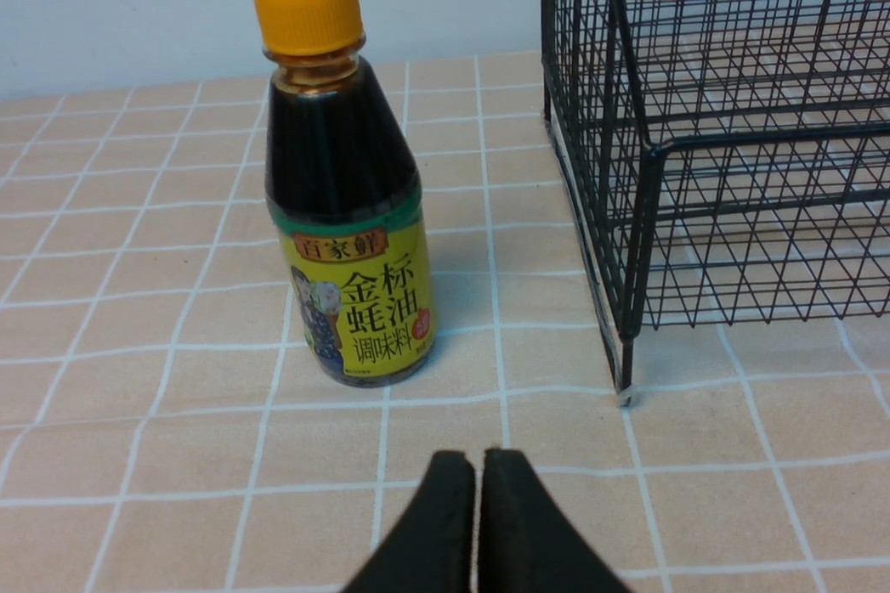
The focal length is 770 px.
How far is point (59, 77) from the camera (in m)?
0.547
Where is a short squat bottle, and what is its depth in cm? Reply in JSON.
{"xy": [348, 221], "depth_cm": 26.3}
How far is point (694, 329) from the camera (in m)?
0.328
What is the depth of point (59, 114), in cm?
52.7
